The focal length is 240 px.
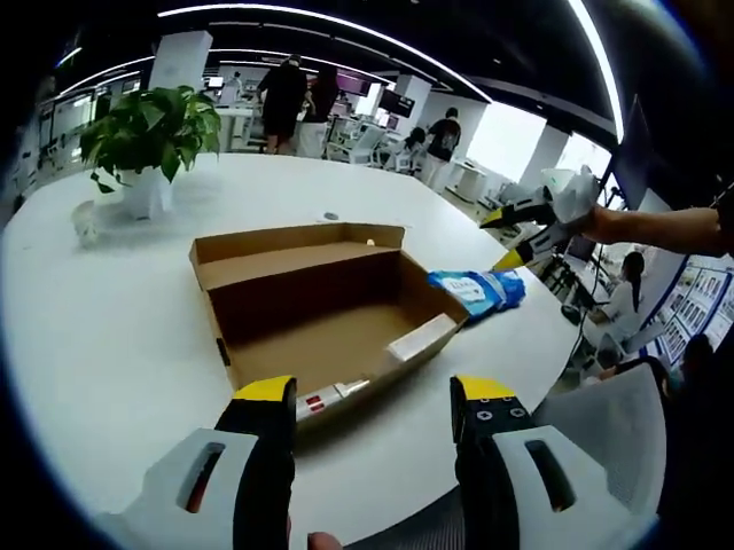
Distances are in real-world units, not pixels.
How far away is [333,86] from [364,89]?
2.937 feet

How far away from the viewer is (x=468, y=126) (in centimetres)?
504.5

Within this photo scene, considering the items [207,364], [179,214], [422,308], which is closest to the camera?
[207,364]

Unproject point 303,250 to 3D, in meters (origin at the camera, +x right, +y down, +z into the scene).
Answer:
(-0.123, -0.039, 0.401)

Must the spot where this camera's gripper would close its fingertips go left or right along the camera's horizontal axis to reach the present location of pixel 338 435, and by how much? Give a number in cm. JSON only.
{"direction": "left", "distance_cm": 3.8}

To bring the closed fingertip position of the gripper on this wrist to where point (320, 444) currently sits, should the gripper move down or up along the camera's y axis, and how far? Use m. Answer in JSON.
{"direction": "down", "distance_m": 0.130}

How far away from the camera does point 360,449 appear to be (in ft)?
0.701

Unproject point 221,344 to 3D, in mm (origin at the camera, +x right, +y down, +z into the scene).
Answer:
(-133, 62, 173)

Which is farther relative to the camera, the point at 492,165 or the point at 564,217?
the point at 492,165

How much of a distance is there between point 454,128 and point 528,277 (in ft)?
11.412

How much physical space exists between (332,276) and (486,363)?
299 millimetres

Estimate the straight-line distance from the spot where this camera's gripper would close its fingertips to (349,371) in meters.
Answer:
0.181

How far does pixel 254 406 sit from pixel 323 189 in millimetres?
746

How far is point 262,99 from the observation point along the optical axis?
2035 mm

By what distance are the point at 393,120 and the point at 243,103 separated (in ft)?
10.637

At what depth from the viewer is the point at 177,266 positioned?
0.309 m

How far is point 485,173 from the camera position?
14.170ft

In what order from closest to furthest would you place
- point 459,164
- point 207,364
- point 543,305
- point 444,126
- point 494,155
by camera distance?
point 207,364 → point 543,305 → point 444,126 → point 459,164 → point 494,155

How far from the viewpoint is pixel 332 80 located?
81.90 inches

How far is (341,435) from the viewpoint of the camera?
22.0cm

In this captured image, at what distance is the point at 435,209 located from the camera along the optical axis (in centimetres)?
95.0

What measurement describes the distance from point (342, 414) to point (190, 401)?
177 millimetres

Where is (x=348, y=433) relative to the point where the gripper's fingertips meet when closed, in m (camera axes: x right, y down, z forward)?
(-0.028, 0.127, 0.101)

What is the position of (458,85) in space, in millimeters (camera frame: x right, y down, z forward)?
(2099, -4784, 4528)

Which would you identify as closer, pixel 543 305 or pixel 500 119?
pixel 543 305

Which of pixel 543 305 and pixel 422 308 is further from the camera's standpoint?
pixel 543 305

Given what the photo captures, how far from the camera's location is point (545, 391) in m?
0.347
